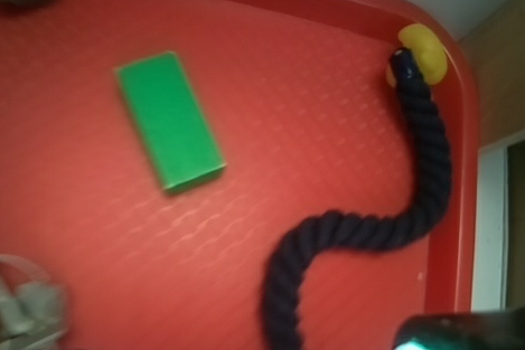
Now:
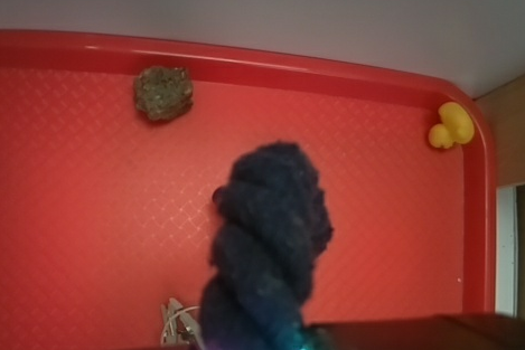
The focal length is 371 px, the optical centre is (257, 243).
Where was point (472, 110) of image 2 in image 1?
[446, 41]
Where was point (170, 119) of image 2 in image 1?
[24, 6]
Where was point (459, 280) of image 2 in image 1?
[421, 276]
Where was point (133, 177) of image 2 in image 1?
out of view
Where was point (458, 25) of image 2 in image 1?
out of view
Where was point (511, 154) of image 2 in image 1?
[498, 101]
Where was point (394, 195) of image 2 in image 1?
[333, 145]
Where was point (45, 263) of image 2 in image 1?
out of view
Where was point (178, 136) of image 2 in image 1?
[33, 32]
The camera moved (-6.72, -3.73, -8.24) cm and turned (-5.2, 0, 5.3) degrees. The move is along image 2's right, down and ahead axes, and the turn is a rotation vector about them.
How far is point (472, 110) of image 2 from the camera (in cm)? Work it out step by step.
Match in image 1: (446, 41)
Lens distortion: too large to triangulate
Estimated depth ≈ 26.7 cm
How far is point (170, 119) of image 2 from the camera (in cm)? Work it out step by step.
Match in image 1: (24, 6)
Lens distortion: too large to triangulate
Estimated depth ≈ 23.6 cm
